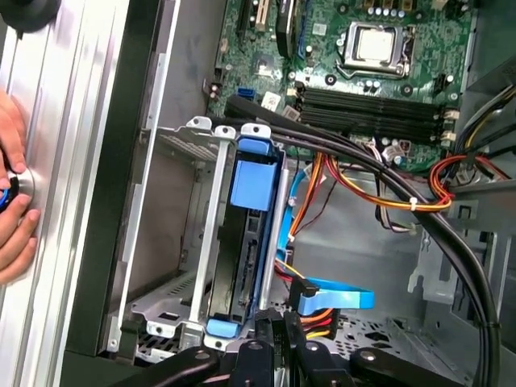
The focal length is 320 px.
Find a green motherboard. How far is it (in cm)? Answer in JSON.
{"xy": [250, 60], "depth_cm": 33.1}
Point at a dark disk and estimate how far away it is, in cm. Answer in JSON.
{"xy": [330, 80], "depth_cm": 32.0}
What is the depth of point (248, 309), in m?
0.190
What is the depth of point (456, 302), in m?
0.295
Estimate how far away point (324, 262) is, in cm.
33.0
